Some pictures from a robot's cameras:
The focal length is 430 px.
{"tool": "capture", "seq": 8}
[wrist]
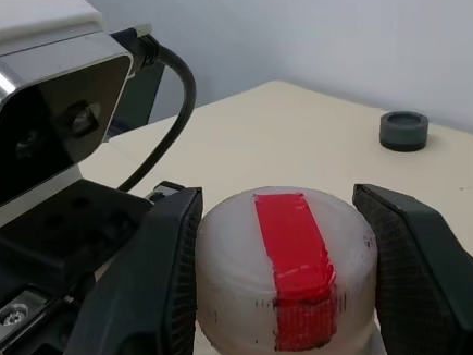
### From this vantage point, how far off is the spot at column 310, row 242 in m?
The camera is 0.081 m from the spot at column 310, row 242.

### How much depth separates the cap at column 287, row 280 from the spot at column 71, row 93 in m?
Around 0.035 m, I think.

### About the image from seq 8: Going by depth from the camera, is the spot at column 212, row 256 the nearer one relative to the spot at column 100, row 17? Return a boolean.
True

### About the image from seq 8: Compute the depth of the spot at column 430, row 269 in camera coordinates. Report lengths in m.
That's 0.066 m.

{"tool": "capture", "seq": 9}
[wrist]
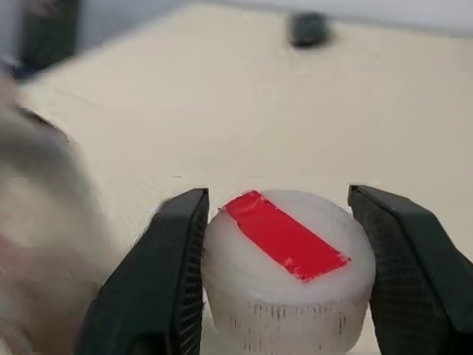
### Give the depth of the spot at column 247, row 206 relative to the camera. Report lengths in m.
Somewhere near 0.093 m.

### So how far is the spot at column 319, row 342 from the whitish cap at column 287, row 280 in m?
I get 0.013 m.

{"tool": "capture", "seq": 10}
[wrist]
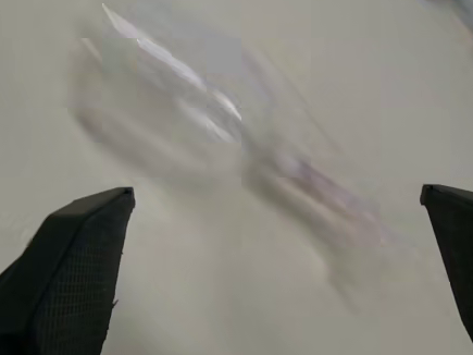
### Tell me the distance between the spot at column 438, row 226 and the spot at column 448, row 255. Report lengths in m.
It comes to 0.007 m.

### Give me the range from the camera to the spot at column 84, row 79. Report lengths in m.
It's about 0.241 m away.

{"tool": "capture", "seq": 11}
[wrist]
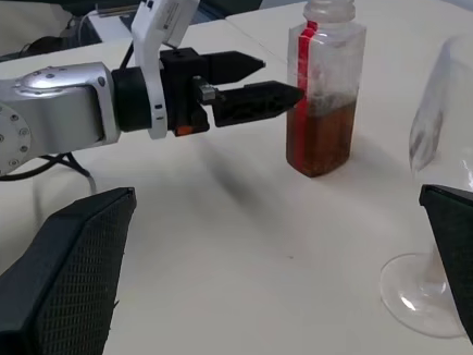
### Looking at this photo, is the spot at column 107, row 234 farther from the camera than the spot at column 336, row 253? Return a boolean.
False

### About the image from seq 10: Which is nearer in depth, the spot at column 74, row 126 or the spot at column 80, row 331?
The spot at column 80, row 331 is closer to the camera.

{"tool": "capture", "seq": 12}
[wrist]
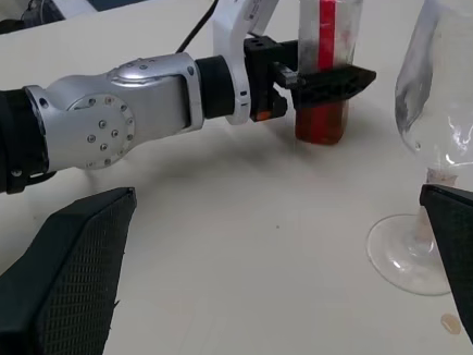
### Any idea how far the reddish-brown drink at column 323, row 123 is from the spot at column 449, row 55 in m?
Just about 0.193 m.

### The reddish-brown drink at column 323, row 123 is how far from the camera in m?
I'd estimate 0.375 m.

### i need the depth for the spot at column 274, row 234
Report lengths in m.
I'd estimate 0.319 m.

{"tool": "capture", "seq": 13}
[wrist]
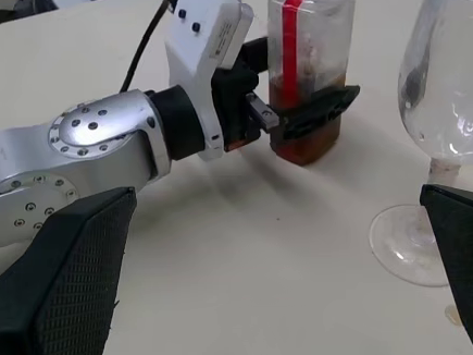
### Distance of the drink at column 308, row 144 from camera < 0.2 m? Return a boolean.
False

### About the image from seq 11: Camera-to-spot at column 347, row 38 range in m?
Its depth is about 0.309 m.

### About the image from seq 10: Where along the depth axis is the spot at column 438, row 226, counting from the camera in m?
Depth: 0.096 m.

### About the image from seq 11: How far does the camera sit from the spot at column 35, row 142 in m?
It's about 0.284 m away.

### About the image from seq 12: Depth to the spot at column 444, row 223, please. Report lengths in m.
0.094 m or so.

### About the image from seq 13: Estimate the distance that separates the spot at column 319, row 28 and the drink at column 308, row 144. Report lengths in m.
The distance is about 0.094 m.

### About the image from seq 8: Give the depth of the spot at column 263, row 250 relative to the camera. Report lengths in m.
It's roughly 0.080 m from the lens.

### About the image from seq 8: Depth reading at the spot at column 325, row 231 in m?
It's 0.084 m away.

